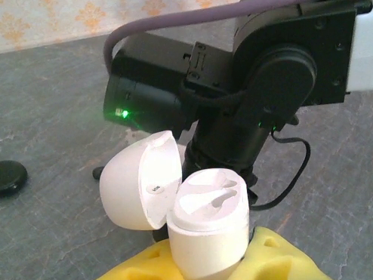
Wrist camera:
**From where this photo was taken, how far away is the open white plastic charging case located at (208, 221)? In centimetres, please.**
Around 6.8 centimetres

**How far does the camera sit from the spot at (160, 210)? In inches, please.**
Around 3.2 inches

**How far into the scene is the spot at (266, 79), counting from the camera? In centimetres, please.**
Around 15.3 centimetres

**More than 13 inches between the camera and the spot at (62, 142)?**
Yes

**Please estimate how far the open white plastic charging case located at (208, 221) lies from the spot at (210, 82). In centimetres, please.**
Around 13.5 centimetres

